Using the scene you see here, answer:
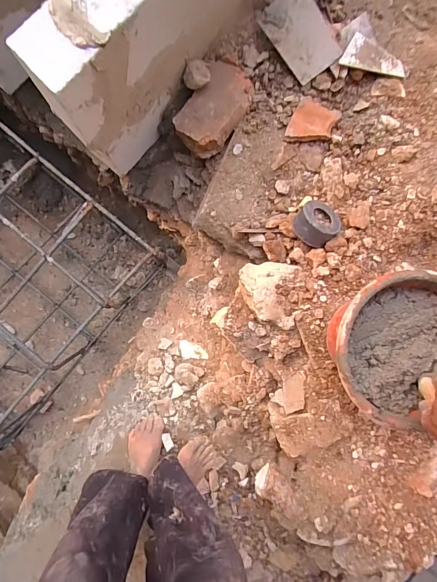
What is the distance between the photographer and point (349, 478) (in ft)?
2.38

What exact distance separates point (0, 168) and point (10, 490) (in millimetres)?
1138

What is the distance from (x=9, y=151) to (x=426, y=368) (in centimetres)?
150.9

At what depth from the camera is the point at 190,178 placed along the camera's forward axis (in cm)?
86.8

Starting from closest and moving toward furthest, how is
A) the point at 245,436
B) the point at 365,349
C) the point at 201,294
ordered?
the point at 365,349 → the point at 245,436 → the point at 201,294

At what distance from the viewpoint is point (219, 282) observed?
2.883 feet

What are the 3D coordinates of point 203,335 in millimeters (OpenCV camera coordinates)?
(-39, 119, 950)

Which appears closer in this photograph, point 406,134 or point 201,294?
point 406,134

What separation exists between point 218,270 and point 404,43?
1.963 ft

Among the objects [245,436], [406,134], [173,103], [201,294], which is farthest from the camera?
[201,294]

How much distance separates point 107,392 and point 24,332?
615 mm

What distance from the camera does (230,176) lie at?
0.73 metres

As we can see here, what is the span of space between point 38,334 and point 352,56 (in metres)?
1.36

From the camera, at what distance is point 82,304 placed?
1.43 m

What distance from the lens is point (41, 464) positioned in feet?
4.14

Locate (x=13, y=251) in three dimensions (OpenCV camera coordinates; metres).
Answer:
(-0.813, -0.157, 1.393)

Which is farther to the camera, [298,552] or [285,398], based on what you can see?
[298,552]

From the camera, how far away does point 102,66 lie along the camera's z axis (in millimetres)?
505

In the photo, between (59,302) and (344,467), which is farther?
(59,302)

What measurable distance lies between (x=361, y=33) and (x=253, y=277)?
20.15 inches

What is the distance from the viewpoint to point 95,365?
1.45m

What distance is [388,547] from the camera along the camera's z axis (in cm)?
72.2

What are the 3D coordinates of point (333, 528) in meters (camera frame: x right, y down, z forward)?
(0.233, 0.482, 0.714)
